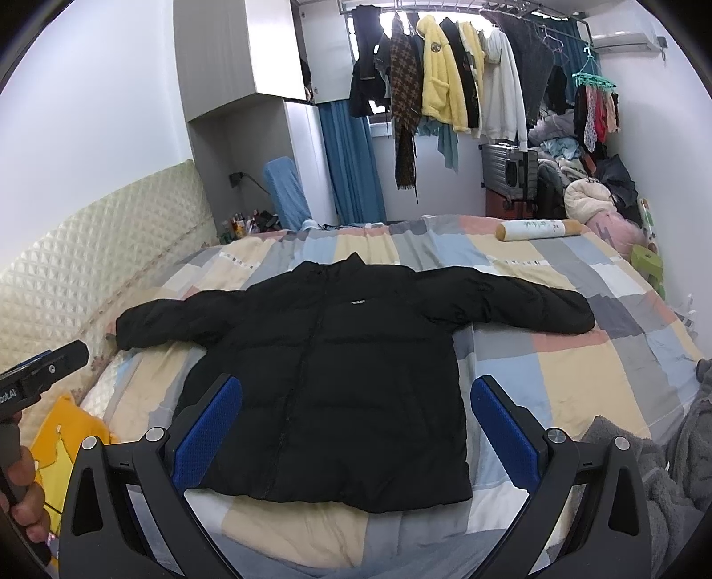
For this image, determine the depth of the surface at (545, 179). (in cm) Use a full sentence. From the viewpoint of this photo, the surface at (545, 179) is 150.2 centimetres away.
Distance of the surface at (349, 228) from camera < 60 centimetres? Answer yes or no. no
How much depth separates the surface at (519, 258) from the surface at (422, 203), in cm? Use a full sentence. The depth offset of the surface at (422, 203) relative to the surface at (519, 258) is 160.1 centimetres.
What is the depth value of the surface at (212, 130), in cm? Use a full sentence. The surface at (212, 130) lies at roughly 124.1 centimetres from the camera.
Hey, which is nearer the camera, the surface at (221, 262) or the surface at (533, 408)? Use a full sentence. From the camera's viewpoint, the closer of the surface at (221, 262) and the surface at (533, 408) is the surface at (533, 408).
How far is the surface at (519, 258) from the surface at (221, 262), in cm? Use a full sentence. The distance separating the surface at (519, 258) and the surface at (221, 262) is roughly 106.9 centimetres.
